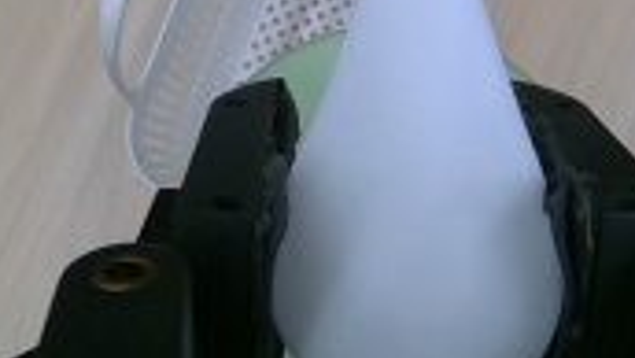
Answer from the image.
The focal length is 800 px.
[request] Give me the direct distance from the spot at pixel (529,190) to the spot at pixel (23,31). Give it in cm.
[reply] My estimate is 45.0 cm.
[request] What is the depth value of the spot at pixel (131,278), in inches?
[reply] Somewhere near 2.9 in.
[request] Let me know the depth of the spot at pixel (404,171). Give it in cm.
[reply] It's roughly 9.0 cm from the lens.
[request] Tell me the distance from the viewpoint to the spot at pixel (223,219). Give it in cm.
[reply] It's about 7.7 cm away.
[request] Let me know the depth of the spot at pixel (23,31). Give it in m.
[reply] 0.482 m, roughly.
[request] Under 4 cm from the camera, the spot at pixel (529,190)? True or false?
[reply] False.
